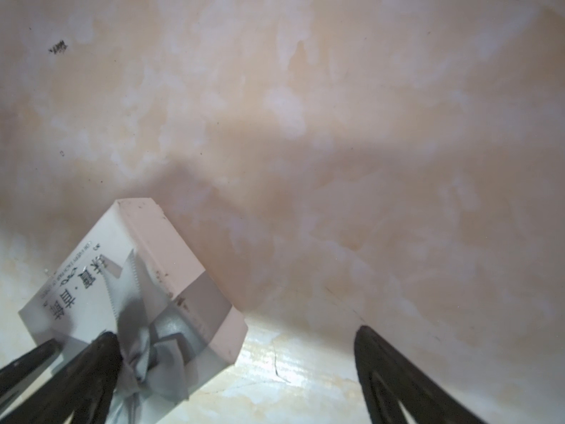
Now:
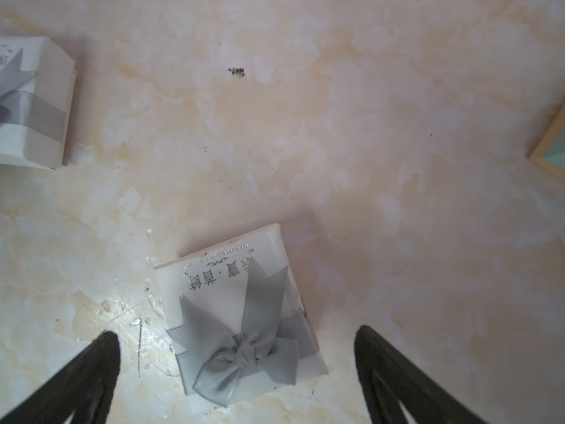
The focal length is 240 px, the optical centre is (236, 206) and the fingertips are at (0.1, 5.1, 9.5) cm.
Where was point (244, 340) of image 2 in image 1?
[124, 359]
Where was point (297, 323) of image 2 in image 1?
[173, 316]
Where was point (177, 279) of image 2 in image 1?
[40, 315]
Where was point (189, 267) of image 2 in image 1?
[46, 296]
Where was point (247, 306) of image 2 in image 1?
[115, 315]
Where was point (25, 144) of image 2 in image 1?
out of view
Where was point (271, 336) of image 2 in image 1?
[146, 345]
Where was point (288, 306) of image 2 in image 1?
[159, 297]
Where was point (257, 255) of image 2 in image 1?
[105, 250]
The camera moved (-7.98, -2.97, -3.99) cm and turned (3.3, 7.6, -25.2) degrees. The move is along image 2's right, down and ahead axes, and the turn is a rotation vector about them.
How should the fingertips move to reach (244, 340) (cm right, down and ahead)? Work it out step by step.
In image 1: (124, 359)
Lens distortion: small
Without the rotation = (124, 359) rotated by (-3.3, -7.6, 25.2) degrees = (11, 316)
Parallax in x = 11 - 244 = -233 px
Pixels from centre = 11 - 236 = -225 px
Depth = (focal length * move right - pixels from centre * move ahead) / parallax = (240 * (-7.98) - (-225) * (-3.99)) / (-233) = (-1915.2 - 897.75) / (-233) = -2812.95 / (-233) = 12.1 cm
Right of the camera: about 0.4 cm
Down from the camera: about 6.3 cm
From the fingertips = (right, down, depth) - fingertips = (0.4, 6.3, 12.1) - (0.1, 5.1, 9.5) = (0.3, 1.2, 2.6) cm
Would closing now pinch that exact spot? no
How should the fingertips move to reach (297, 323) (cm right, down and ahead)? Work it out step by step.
In image 1: (173, 316)
Lens distortion: small
Without the rotation = (173, 316) rotated by (-3.3, -7.6, 25.2) degrees = (88, 292)
Parallax in x = 88 - 297 = -209 px
Pixels from centre = 88 - 236 = -148 px
Depth = (focal length * move right - pixels from centre * move ahead) / parallax = (240 * (-7.98) - (-148) * (-3.99)) / (-209) = (-1915.2 - 590.52) / (-209) = -2505.72 / (-209) = 12.0 cm
Right of the camera: about 3.0 cm
Down from the camera: about 5.4 cm
From the fingertips = (right, down, depth) - fingertips = (3.0, 5.4, 12.0) - (0.1, 5.1, 9.5) = (2.9, 0.3, 2.5) cm
Would closing now pinch that exact spot? no
